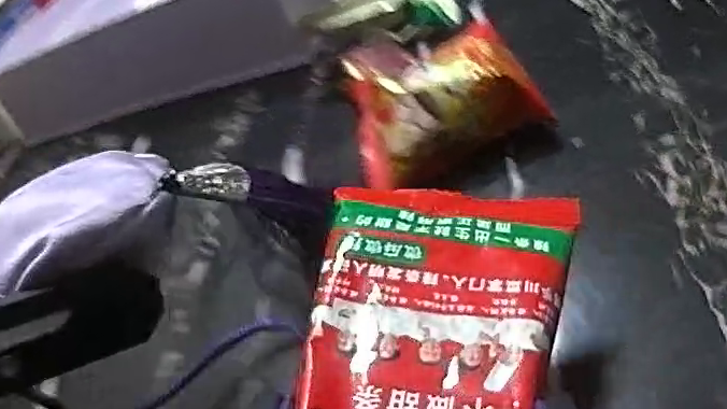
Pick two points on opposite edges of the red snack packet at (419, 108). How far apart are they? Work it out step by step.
True size ≈ 6.2 cm
Endpoints: (358, 124), (532, 81)
Size in pixels = √((532 − 358)² + (124 − 81)²) = 179 px
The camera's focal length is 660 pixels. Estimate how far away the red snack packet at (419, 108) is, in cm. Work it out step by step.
Depth = focal length × true size ÷ size in pixels = 660 × 6.2 ÷ 179 = 22.9 cm
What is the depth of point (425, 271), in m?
0.135
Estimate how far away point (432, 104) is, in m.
0.215
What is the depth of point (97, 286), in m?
0.121
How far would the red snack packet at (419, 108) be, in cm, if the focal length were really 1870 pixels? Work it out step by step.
Depth = focal length × true size ÷ size in pixels = 1870 × 6.2 ÷ 179 = 64.8 cm
